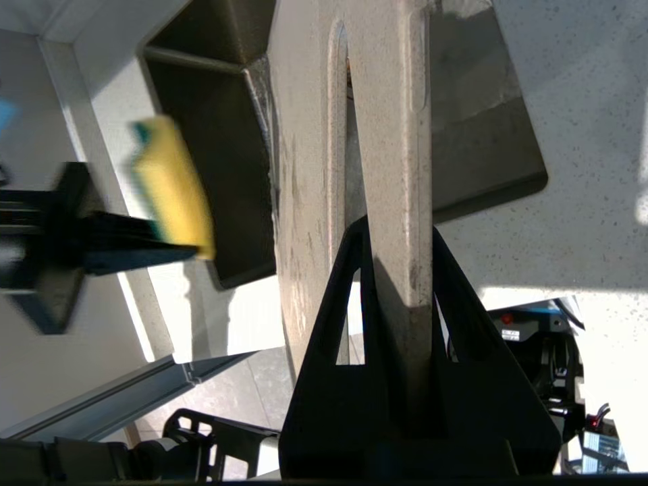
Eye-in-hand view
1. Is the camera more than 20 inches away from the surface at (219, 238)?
yes
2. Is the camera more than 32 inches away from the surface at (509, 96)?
no
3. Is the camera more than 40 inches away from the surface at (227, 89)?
no
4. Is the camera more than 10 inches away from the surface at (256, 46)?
yes
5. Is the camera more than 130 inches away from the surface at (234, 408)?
no
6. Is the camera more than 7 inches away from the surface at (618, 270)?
yes
